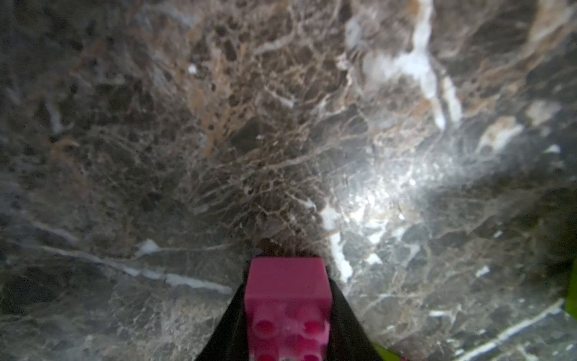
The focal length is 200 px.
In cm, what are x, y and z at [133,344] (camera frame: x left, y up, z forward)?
(8.0, -8.5, 10.8)

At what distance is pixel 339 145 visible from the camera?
0.07 m

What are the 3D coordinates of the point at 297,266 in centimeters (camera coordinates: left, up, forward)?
(-0.6, -3.6, 8.5)

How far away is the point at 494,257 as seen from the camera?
90mm

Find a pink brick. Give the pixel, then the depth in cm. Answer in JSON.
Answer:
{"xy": [287, 290], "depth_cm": 7.5}

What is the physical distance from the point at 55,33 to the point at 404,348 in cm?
19.4

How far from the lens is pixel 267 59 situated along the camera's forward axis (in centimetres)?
6.5

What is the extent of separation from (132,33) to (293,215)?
7.9cm

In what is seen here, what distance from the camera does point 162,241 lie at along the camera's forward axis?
0.09m

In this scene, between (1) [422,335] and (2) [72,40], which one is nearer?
(2) [72,40]

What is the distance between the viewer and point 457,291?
96 mm

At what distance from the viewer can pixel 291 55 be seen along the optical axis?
0.07 m

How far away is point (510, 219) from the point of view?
3.32 inches

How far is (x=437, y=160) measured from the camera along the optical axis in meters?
0.08

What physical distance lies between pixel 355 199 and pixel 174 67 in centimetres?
7.8

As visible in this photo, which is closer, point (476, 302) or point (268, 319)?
point (268, 319)

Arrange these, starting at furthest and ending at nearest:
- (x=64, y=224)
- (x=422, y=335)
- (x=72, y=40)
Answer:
(x=422, y=335), (x=64, y=224), (x=72, y=40)

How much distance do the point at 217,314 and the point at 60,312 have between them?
7.8cm
